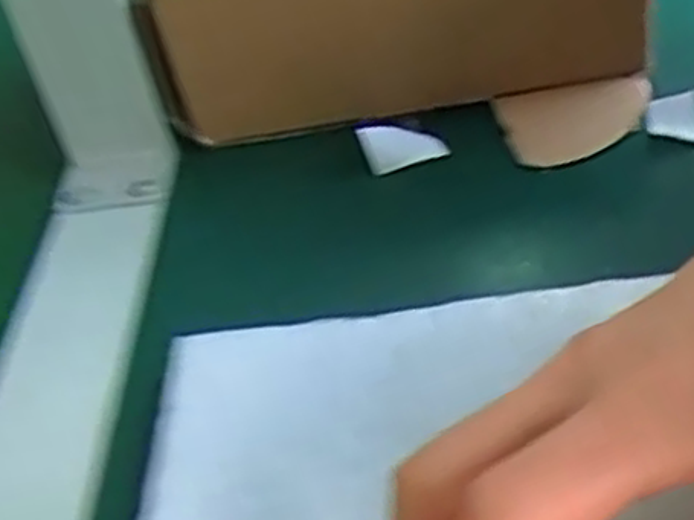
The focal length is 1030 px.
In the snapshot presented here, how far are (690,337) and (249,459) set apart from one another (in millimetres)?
142

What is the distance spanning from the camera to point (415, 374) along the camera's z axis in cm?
31.2

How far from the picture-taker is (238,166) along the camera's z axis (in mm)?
437

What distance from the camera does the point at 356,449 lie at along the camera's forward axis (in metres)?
0.30

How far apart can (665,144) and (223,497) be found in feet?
0.71

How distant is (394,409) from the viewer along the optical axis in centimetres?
30.4

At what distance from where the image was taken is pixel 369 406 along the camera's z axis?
1.004ft

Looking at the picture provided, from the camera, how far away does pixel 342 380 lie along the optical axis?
315 millimetres

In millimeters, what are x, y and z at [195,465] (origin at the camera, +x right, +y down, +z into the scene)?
(-40, 57, 301)

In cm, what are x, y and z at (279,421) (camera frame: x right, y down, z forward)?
(-1.8, 4.7, 30.8)

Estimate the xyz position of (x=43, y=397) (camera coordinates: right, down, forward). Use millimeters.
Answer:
(-97, 45, 367)

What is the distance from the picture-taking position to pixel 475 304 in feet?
1.08

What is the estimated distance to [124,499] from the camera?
0.996 ft

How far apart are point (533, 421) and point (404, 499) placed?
3.0 cm

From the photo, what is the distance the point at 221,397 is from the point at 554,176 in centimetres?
16.0

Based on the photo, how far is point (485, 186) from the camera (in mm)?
404
